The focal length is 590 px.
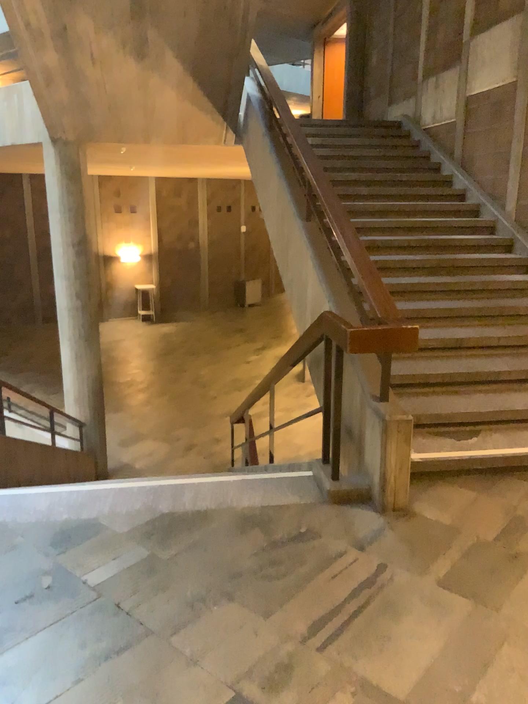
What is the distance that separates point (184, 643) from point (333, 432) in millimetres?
1471

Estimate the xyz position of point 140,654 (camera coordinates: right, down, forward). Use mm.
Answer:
(-412, 1042, 1976)

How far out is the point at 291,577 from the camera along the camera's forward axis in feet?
7.84

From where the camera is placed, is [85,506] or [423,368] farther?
[423,368]

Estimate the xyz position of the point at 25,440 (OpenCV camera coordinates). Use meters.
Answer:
(-1.86, 0.75, 4.60)

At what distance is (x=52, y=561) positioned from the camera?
2475mm

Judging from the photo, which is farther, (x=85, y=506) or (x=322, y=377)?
(x=322, y=377)

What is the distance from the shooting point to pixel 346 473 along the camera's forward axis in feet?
10.5

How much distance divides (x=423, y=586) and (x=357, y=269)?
1678mm

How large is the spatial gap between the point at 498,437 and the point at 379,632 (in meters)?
1.70

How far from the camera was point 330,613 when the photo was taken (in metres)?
2.18

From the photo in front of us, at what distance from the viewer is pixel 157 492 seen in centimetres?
303

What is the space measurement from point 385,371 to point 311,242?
1426 millimetres

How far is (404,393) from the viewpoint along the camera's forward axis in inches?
148

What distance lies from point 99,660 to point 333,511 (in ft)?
4.22

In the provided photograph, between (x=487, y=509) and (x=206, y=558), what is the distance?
1.42 meters

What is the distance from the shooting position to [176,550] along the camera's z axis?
2.56 meters

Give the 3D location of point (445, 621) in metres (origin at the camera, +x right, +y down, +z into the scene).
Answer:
(0.66, 1.01, 2.14)

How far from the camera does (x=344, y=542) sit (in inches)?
104

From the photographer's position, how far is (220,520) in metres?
2.80
